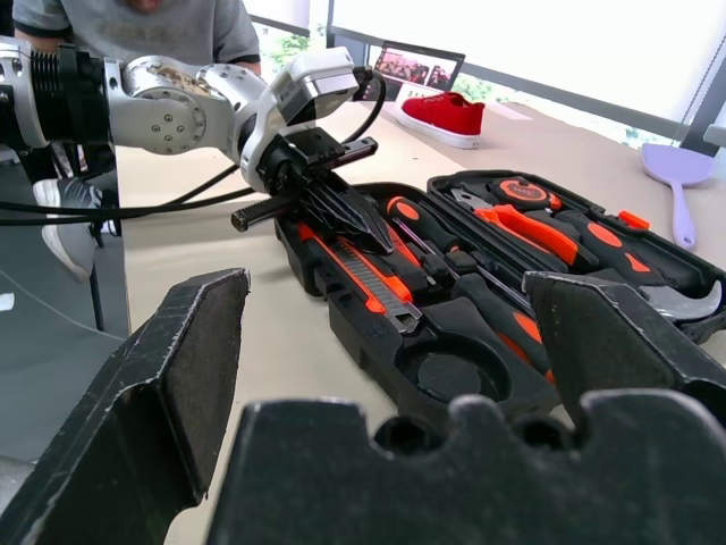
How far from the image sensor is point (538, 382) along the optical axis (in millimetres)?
226

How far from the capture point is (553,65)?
2.932 ft

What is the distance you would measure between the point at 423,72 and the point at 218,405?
3.425 ft

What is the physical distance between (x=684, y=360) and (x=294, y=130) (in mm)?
293

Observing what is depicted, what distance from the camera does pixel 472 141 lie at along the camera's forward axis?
63.8 centimetres

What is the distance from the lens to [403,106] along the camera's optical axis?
0.692m

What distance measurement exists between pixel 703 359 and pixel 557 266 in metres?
0.278

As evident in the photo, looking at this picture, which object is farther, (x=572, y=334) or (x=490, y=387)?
(x=490, y=387)

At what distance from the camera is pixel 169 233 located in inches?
13.89

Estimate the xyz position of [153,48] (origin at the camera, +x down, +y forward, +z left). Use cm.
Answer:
(-45.8, 91.6, 42.4)

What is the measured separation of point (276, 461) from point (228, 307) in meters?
0.046

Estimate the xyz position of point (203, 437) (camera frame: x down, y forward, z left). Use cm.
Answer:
(2.6, 6.9, 2.4)

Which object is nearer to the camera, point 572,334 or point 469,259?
point 572,334

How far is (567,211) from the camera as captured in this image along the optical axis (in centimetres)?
39.9

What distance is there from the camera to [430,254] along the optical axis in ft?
1.047

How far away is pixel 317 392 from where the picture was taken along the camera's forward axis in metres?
0.238

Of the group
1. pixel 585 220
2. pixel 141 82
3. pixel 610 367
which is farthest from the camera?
pixel 585 220

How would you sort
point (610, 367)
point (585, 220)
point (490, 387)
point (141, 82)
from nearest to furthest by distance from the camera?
point (610, 367) → point (490, 387) → point (141, 82) → point (585, 220)

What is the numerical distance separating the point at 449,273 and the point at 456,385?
0.097 metres

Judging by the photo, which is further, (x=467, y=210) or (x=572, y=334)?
(x=467, y=210)

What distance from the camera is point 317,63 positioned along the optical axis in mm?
274

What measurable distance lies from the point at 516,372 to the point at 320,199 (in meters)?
0.172

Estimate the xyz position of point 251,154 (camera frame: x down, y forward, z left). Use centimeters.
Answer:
(-8.2, 31.8, 7.6)
